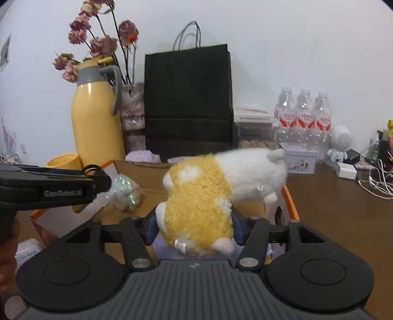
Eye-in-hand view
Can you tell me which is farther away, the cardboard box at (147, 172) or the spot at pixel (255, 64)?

The spot at pixel (255, 64)

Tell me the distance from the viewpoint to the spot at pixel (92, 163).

~411mm

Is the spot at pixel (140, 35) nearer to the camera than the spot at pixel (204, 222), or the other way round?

The spot at pixel (204, 222)

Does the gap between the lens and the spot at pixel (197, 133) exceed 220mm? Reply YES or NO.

YES

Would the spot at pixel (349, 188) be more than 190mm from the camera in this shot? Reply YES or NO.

YES

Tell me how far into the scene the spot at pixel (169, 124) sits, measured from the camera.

~505mm

